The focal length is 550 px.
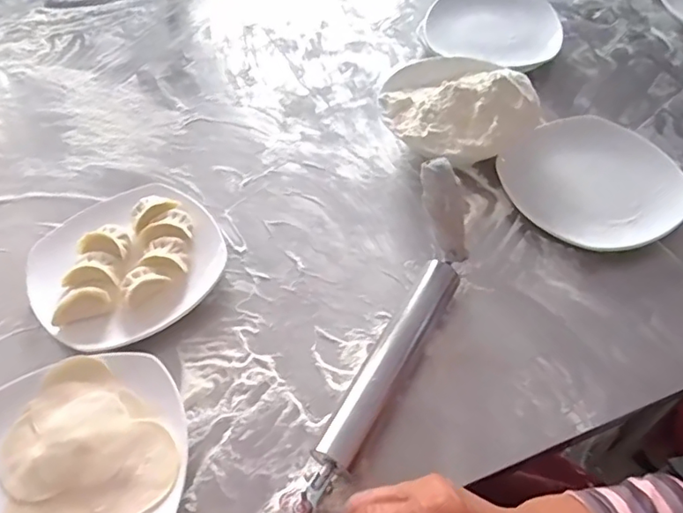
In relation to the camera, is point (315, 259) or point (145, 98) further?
point (145, 98)

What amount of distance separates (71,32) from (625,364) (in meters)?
0.87

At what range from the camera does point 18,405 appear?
0.46m

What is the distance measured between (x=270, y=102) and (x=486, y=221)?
0.32m

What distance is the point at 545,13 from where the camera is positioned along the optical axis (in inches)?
30.48

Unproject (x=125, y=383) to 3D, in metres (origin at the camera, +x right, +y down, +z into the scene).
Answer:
(-0.181, 0.107, 0.468)

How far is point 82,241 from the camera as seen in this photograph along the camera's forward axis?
0.55m

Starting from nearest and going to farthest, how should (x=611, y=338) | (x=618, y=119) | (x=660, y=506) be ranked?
(x=660, y=506), (x=611, y=338), (x=618, y=119)

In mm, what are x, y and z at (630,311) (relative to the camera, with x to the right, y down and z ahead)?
(268, 51, 510)

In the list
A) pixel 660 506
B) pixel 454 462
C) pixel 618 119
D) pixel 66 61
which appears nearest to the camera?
pixel 660 506

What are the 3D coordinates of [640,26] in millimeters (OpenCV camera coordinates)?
(436, -335, 799)

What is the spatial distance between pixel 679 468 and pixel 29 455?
0.46 metres

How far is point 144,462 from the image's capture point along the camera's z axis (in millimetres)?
430

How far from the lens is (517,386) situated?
466 mm

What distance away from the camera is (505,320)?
511 millimetres

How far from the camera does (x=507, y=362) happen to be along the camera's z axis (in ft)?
1.57

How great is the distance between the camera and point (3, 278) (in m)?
0.56

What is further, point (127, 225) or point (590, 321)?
point (127, 225)

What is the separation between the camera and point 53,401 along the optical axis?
1.513 ft

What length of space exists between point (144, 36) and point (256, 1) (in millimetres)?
186

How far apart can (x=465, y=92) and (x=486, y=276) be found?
0.649 feet

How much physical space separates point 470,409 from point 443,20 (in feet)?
1.84

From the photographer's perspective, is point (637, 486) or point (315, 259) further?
point (315, 259)
